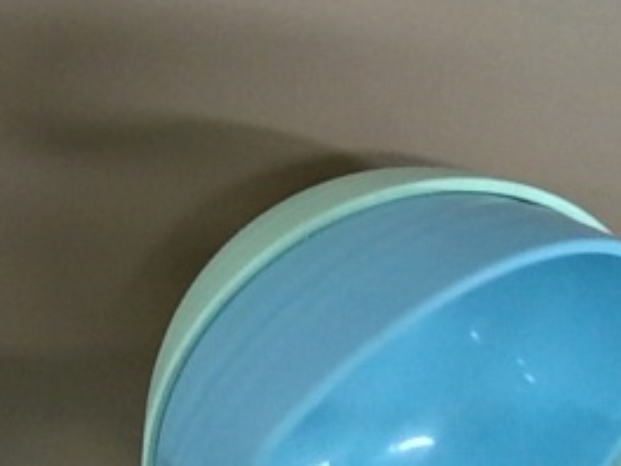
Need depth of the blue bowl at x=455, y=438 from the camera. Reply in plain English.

10.3 in from the camera.

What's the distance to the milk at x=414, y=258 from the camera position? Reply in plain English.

The camera can't see the milk from here.

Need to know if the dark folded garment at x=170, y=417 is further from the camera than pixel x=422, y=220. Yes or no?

This image doesn't seem to have a dark folded garment in it.

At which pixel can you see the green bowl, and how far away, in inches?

x=396, y=189, 8.6 in

